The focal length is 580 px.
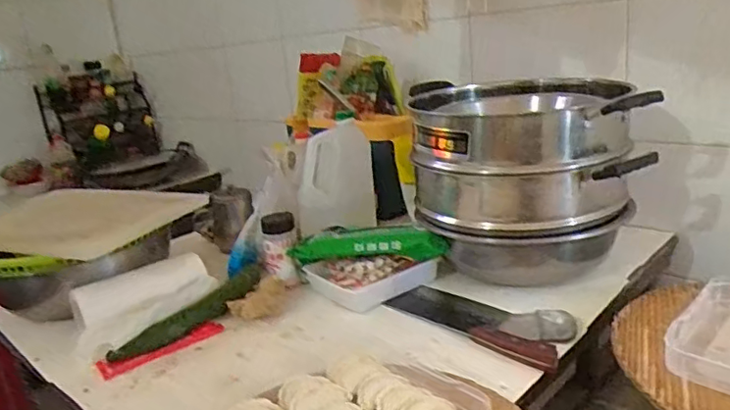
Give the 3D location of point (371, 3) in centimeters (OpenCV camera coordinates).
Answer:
(1.0, -32.7, 94.8)

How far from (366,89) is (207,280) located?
590 millimetres

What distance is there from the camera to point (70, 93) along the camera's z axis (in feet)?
6.184

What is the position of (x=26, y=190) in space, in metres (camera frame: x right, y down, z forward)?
(-0.914, -0.038, 1.577)

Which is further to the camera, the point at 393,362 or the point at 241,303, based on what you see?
the point at 241,303

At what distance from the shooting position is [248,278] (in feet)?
3.126

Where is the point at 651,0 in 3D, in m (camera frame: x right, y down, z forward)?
(0.476, -0.341, 0.974)

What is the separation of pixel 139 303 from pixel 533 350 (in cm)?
57.0

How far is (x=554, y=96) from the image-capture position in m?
0.974

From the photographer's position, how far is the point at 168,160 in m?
1.962

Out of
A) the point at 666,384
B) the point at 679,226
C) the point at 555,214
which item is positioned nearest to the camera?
the point at 666,384

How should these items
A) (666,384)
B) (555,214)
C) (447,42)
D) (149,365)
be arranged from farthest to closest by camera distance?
(447,42) → (555,214) → (149,365) → (666,384)

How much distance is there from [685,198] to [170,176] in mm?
1568

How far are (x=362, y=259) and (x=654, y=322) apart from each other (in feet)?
1.355

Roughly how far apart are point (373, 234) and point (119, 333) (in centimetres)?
40.5

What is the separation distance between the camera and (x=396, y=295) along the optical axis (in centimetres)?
91.5

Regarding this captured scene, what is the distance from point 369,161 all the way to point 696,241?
0.593 meters

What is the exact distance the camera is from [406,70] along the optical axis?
1.345 m

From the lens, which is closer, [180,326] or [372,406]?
[372,406]

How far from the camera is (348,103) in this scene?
4.309 ft

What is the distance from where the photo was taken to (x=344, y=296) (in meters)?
0.899

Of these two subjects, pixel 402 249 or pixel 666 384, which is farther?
pixel 402 249

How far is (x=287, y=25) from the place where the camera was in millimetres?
1716
